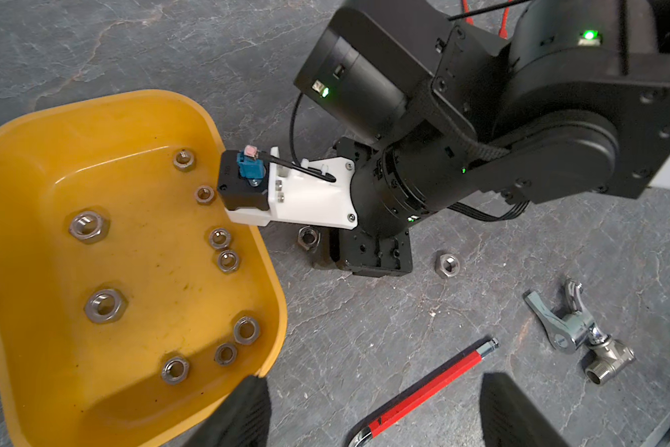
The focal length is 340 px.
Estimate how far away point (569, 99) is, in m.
0.127
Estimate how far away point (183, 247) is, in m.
0.309
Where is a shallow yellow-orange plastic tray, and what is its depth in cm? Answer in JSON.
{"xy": [93, 407], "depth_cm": 25.0}
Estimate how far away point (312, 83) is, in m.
0.164
